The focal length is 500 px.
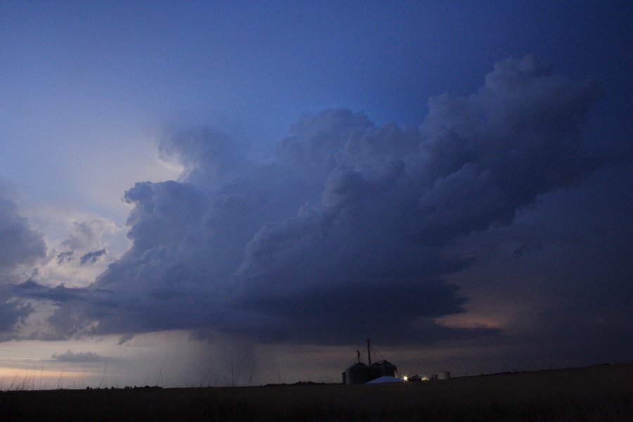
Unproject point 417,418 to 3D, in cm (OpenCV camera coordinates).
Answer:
(566, 1162, 2814)

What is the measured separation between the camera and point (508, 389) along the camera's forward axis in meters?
49.6

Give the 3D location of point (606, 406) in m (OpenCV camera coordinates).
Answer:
(17.74, 11.93, 30.67)

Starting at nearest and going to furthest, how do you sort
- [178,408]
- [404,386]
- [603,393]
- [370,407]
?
[178,408] → [370,407] → [603,393] → [404,386]

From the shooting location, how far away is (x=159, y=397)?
3431 centimetres

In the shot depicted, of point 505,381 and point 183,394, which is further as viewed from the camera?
point 505,381

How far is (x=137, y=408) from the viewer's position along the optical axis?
1093 inches

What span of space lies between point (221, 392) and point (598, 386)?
37.0m

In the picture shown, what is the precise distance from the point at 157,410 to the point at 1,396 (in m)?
9.06

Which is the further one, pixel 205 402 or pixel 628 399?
pixel 628 399

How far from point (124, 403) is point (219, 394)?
7028mm

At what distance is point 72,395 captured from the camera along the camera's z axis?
38.8 meters

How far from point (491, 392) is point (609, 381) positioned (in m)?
19.8

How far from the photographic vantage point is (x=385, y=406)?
3341 cm

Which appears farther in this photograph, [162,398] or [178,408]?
[162,398]

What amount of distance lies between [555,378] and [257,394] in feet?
166

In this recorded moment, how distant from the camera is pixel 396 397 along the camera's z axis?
42.6 m

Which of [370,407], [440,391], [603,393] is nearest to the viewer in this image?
[370,407]

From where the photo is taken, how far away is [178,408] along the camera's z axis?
28078 mm

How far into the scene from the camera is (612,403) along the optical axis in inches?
1265

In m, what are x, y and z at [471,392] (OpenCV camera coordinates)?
(14.91, 17.41, 48.22)

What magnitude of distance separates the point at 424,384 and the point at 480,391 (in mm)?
30606

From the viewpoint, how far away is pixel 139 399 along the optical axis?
32344 mm
